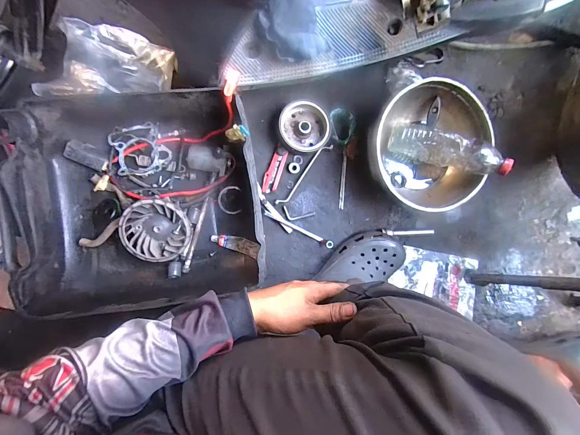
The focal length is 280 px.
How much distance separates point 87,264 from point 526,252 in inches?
38.15

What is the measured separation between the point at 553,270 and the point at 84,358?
0.897 meters

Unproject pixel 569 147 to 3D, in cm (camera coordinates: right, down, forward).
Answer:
(61.6, -15.5, 61.0)

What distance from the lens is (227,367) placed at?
0.949 ft

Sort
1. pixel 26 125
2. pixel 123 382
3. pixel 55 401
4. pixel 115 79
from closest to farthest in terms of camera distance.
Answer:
pixel 55 401 → pixel 123 382 → pixel 26 125 → pixel 115 79

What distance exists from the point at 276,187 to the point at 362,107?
257 millimetres

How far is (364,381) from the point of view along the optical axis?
20.2cm

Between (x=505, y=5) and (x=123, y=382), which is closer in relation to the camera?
(x=123, y=382)

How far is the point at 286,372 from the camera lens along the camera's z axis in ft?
0.789

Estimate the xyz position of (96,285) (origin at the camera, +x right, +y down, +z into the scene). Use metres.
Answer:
(-0.387, 0.136, 0.555)

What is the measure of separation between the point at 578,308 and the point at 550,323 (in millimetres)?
72

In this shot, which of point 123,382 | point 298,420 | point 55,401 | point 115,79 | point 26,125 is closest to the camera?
point 298,420

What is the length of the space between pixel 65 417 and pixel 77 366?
1.52 inches

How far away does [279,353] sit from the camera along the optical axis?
27.4 centimetres

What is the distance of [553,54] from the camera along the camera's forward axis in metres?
0.658

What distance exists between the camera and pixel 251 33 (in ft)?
1.588

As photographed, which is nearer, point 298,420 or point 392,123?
point 298,420

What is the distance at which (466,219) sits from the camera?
649 millimetres

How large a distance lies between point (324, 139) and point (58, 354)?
53.8cm

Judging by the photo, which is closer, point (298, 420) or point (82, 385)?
point (298, 420)

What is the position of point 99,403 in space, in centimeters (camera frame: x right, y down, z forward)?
(-17.3, 16.9, 25.2)

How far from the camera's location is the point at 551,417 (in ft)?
0.491

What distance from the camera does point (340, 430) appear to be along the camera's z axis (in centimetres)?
18.5
